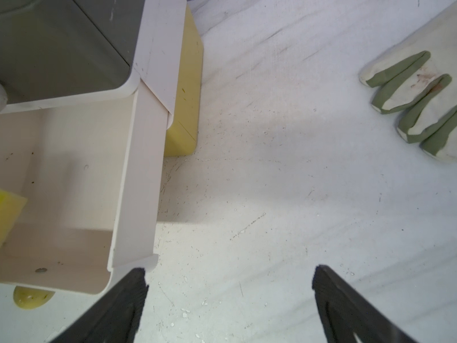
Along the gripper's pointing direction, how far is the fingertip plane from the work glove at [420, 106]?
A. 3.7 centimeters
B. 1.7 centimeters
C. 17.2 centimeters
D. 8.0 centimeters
C

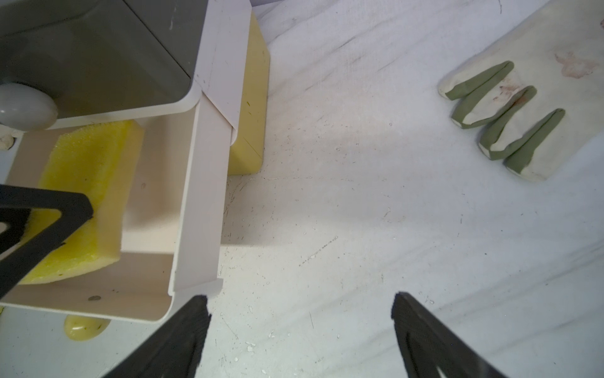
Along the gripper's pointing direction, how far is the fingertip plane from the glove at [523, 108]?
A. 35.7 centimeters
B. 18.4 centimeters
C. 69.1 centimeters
B

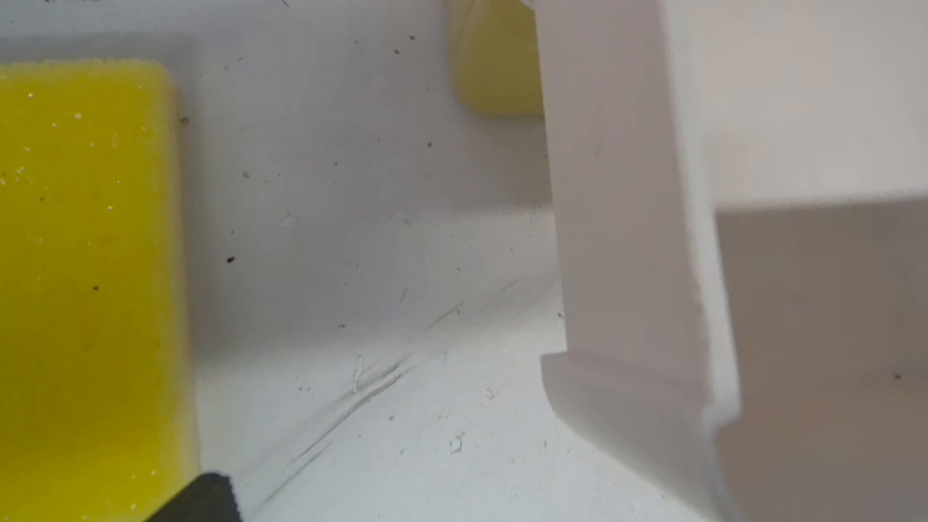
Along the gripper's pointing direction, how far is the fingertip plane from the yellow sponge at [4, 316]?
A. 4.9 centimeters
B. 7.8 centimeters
A

